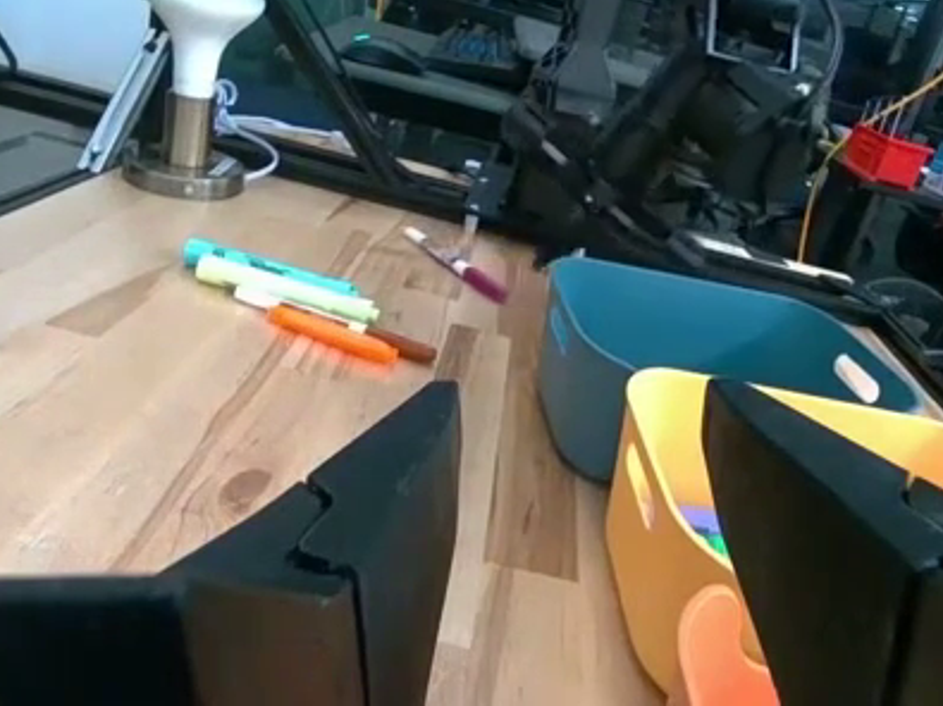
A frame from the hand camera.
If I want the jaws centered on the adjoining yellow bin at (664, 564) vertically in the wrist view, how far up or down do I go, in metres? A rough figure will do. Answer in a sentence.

Jog 0.14m down.

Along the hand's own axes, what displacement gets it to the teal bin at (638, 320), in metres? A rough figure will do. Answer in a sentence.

Move 0.07m right, 0.15m down and 0.37m forward.

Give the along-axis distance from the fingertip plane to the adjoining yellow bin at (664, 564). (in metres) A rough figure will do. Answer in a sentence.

It's 0.13m.

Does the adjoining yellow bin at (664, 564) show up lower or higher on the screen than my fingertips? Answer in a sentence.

The adjoining yellow bin at (664, 564) is lower in the camera image.

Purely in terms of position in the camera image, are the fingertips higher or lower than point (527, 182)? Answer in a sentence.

The fingertips are lower in the camera image.

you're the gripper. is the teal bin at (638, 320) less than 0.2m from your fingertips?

no

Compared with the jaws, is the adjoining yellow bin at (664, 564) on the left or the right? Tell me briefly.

Looks like right.

